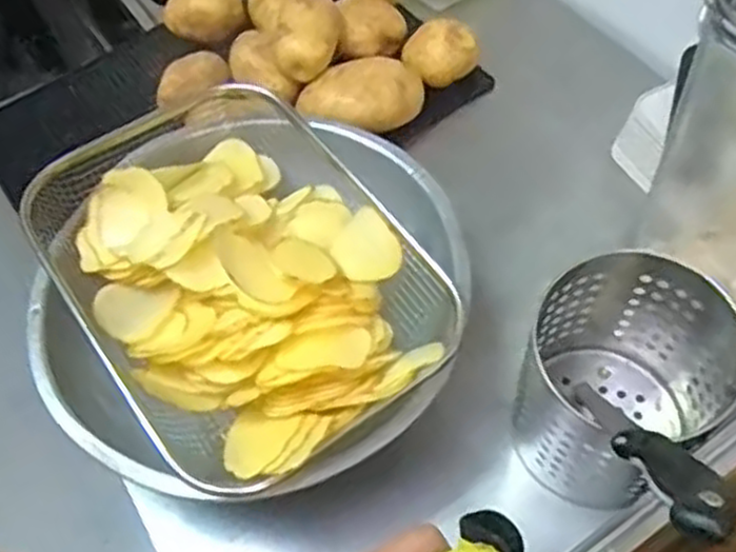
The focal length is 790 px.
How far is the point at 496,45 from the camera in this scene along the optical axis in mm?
810

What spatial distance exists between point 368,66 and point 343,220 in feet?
0.655

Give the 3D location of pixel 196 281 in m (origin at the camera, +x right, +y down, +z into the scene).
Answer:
(-0.112, 0.004, 0.511)

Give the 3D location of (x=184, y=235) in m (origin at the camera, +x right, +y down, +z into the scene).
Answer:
(-0.120, -0.027, 0.514)

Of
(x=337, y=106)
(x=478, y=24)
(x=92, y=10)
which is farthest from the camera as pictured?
(x=92, y=10)

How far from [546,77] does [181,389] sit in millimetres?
502

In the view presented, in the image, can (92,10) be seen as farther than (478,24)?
Yes

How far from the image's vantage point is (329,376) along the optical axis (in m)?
0.484

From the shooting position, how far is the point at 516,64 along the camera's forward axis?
80.5 cm

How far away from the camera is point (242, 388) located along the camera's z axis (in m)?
0.499

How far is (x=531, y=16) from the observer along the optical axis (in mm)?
810

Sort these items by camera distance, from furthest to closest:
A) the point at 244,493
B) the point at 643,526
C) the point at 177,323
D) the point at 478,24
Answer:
the point at 478,24
the point at 177,323
the point at 244,493
the point at 643,526

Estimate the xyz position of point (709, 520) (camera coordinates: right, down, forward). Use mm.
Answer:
(120, 86, 284)

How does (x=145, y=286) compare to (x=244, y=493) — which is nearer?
(x=244, y=493)

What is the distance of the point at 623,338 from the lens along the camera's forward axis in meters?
0.567

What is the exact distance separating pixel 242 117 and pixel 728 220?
369 mm

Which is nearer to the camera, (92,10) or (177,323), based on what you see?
(177,323)

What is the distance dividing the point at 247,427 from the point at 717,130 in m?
0.421

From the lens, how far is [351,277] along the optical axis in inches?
21.24

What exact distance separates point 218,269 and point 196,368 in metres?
0.065

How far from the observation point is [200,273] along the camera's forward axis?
0.509 m

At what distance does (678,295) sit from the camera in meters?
0.494

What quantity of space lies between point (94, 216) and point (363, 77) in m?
0.268
